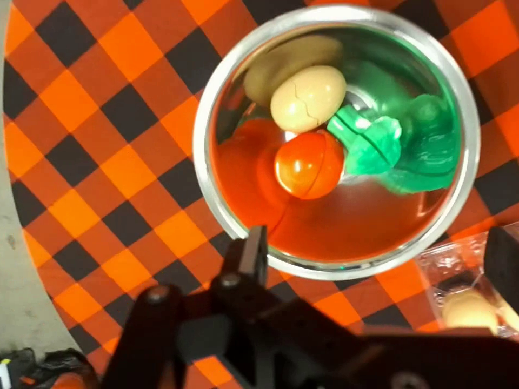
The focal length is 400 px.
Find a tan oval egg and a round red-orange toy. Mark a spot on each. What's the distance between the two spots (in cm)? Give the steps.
Tan oval egg: pixel (307, 100), depth: about 30.3 cm
Round red-orange toy: pixel (307, 165), depth: about 32.3 cm
Offset in the image plane: about 4.8 cm
Depth offset = 32.3 - 30.3 = 2.0 cm
Distance = sqrt(offset in the image plane^2 + depth offset^2) = sqrt(4.8^2 + 2.0^2) = 5.2 cm
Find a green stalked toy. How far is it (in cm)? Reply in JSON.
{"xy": [375, 148], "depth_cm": 30.9}
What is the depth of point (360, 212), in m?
0.35
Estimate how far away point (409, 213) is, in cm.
31.4
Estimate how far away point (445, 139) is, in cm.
28.5
